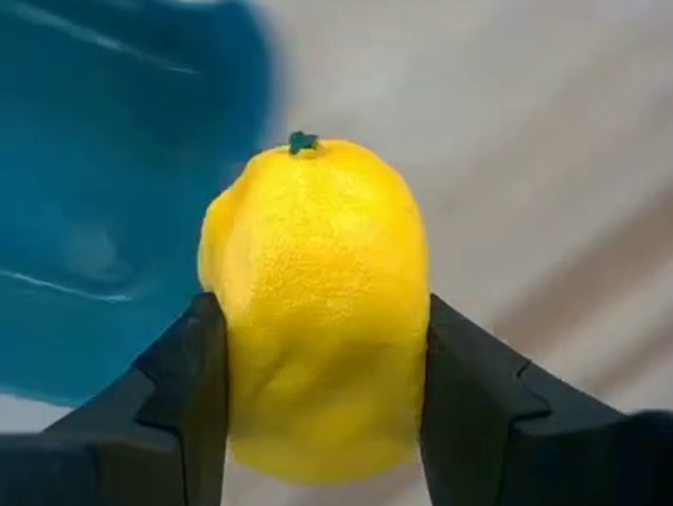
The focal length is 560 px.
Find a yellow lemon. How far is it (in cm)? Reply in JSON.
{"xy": [313, 260], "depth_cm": 9.0}
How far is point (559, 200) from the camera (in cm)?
29.2
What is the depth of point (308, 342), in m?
0.09
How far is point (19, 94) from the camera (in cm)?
23.7
